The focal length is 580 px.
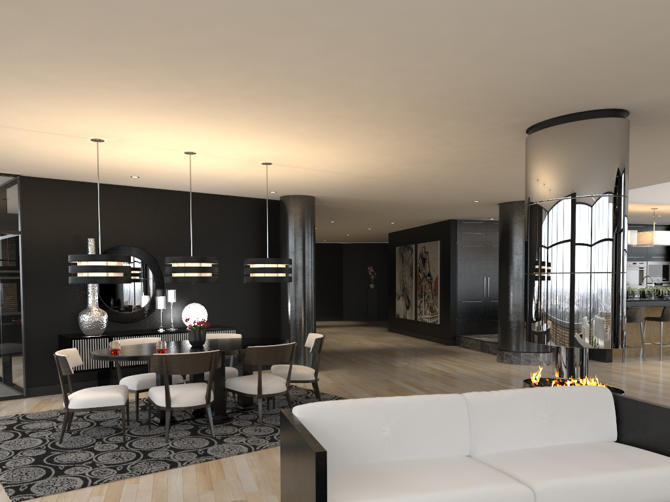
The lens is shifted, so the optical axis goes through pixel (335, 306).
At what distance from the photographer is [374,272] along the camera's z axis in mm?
20324

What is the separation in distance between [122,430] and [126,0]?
157 inches

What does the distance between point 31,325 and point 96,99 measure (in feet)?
13.4

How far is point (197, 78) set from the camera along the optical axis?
3.71m

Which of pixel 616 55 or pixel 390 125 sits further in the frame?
pixel 390 125

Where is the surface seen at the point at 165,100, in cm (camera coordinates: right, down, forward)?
(-121, -148, 415)

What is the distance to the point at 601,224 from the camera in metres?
4.45

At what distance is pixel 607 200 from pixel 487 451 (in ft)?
7.88

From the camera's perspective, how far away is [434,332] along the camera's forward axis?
13277 millimetres

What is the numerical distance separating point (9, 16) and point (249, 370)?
162 inches

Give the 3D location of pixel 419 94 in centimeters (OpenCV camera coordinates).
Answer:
(59, -148, 404)

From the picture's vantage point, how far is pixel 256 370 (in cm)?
914

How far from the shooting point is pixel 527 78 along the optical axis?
12.3 ft

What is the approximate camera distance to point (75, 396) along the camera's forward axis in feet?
16.8

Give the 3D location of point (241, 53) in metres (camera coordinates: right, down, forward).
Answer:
(-0.53, -1.44, 3.30)

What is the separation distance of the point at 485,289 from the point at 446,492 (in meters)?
10.6

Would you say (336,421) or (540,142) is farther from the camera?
(540,142)

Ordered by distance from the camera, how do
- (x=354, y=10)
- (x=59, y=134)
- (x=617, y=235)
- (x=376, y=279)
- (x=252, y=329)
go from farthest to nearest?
(x=376, y=279) → (x=252, y=329) → (x=59, y=134) → (x=617, y=235) → (x=354, y=10)

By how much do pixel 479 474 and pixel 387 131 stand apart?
3.28m

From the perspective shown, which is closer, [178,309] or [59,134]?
[59,134]

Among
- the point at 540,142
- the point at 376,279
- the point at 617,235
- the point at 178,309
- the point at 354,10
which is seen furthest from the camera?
the point at 376,279

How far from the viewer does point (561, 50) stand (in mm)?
3273

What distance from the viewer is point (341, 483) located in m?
2.65
